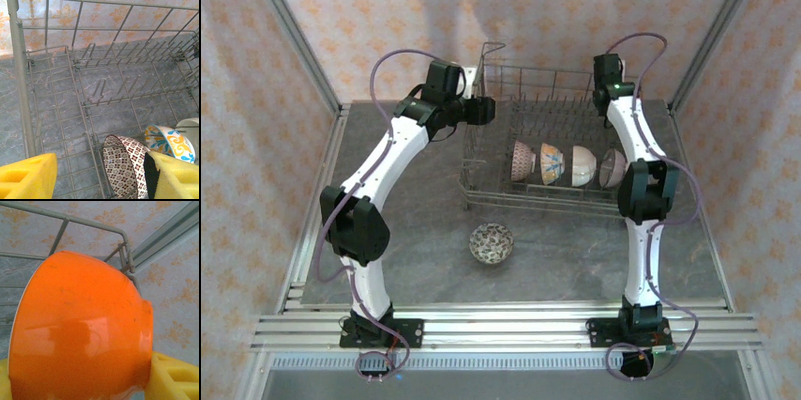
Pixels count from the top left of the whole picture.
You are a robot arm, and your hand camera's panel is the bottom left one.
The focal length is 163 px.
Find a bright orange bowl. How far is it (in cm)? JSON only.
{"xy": [82, 330], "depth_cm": 6.9}
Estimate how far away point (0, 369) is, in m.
0.070
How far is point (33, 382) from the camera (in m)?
0.064
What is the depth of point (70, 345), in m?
0.068
